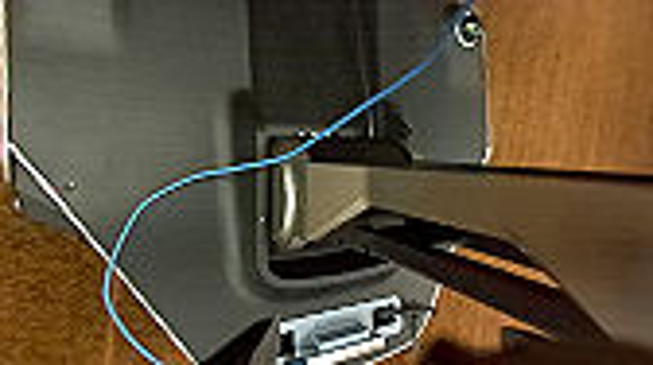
Which is nearest the camera out of point x=184, y=149 and point x=355, y=304? Answer: Point x=184, y=149
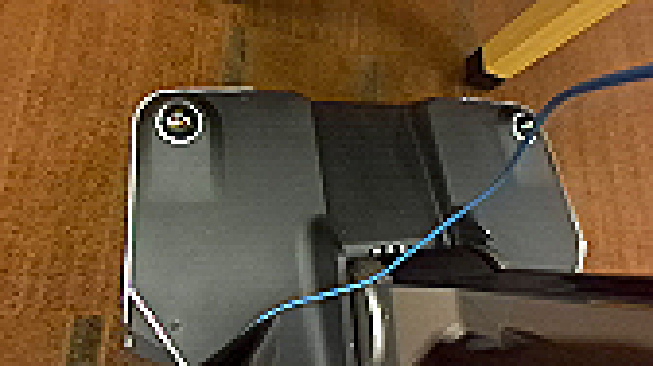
Which is nearest the camera out of point x=48, y=107 and point x=386, y=212? Answer: Point x=386, y=212
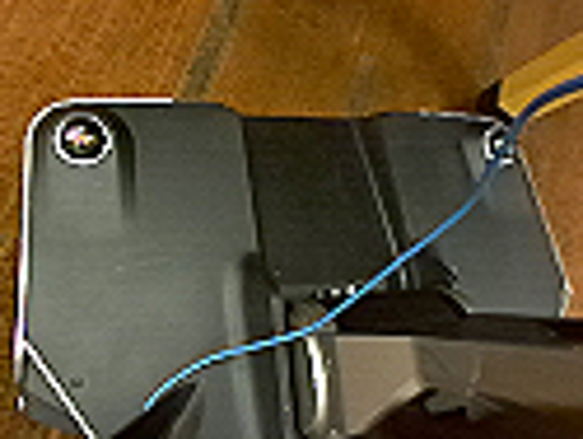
Which is nearest the camera out of point x=328, y=277 and point x=524, y=49? Answer: Point x=328, y=277
